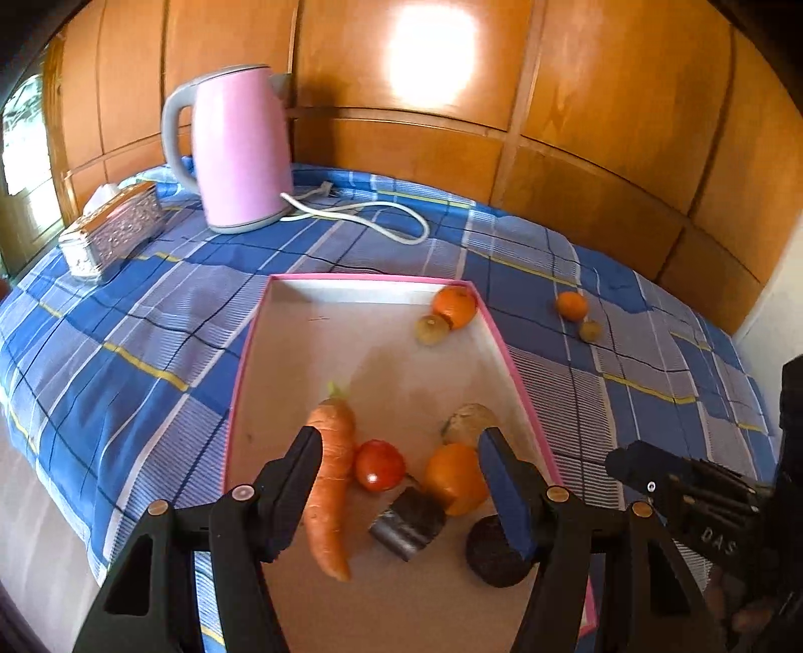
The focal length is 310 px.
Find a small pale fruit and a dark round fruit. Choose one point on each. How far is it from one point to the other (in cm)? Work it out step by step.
Small pale fruit: at (431, 329), depth ≈ 24.5 cm
Dark round fruit: at (496, 558), depth ≈ 12.7 cm
Offset in the image plane ≈ 12.6 cm
Depth offset = 24.5 − 12.7 = 11.8 cm
Straight-line distance = √(offset in the image plane² + depth offset²) = √(12.6² + 11.8²) = 17.3 cm
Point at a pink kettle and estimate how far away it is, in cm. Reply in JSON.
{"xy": [235, 150], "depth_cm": 29.2}
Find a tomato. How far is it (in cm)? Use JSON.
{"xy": [379, 464], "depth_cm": 15.9}
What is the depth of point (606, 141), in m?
0.33
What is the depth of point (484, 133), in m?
0.40
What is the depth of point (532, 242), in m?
0.42
